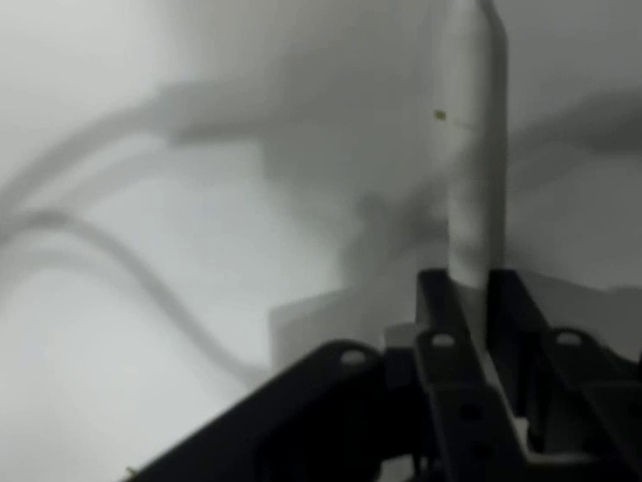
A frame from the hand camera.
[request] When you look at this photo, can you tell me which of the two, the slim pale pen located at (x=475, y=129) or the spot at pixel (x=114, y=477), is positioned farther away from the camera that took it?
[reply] the spot at pixel (x=114, y=477)
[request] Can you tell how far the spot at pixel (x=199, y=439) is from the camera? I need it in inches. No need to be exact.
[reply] The spot at pixel (x=199, y=439) sits about 4 in away.
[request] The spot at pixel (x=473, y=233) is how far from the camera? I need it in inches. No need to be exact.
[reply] Roughly 6 in from the viewpoint.
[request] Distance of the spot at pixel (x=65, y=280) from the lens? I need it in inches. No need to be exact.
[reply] 7 in, roughly.
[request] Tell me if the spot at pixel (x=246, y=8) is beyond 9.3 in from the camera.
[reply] Nope
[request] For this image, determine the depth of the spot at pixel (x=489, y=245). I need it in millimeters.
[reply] I'd estimate 158 mm.
